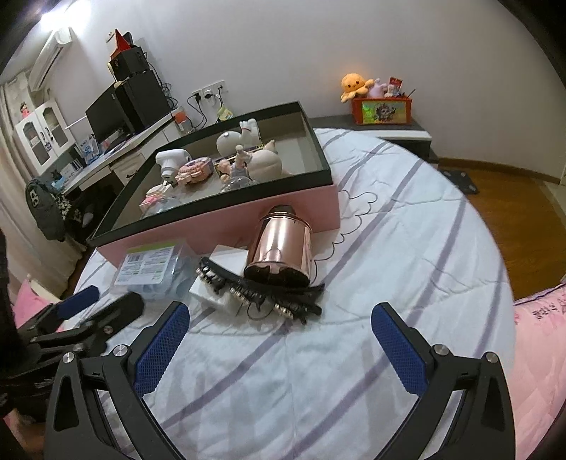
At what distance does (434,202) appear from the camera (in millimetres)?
171

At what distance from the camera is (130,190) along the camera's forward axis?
275 millimetres

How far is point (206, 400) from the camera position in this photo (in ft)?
0.380

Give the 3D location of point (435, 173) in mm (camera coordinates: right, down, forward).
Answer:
(187, -82, 201)

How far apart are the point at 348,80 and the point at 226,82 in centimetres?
73.4

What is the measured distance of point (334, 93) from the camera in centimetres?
105.2

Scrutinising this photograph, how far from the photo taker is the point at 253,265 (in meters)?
0.140

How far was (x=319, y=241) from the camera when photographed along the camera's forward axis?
0.596 ft

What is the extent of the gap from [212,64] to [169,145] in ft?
3.697

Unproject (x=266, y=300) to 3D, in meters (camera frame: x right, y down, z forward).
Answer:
(-0.009, 0.042, 0.155)

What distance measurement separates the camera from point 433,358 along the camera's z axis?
0.187ft

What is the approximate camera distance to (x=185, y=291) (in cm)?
17.5

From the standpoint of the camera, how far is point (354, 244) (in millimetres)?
169

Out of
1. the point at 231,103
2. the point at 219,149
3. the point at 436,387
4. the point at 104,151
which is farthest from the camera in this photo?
the point at 104,151

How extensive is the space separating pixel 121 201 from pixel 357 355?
33.7 centimetres

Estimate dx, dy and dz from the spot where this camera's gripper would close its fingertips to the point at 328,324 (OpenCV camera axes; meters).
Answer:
(0.032, 0.017, 0.005)

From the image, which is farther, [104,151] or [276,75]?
[104,151]

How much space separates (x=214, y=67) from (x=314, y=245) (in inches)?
55.50

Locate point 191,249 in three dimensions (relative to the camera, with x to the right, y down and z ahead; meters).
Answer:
(-0.082, 0.006, 0.194)

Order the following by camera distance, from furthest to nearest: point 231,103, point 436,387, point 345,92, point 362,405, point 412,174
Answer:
point 231,103, point 345,92, point 412,174, point 362,405, point 436,387

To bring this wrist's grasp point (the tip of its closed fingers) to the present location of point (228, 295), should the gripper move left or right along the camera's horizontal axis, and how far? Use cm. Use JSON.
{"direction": "left", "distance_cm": 3.7}

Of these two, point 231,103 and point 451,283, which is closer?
point 451,283

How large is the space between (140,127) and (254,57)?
0.796 metres

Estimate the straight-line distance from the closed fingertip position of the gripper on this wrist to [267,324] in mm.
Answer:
29

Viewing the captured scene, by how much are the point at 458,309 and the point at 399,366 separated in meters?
0.081

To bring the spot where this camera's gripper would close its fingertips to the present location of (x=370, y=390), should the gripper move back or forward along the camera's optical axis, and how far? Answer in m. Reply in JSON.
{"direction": "back", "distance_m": 0.031}

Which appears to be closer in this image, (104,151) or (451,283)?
(451,283)
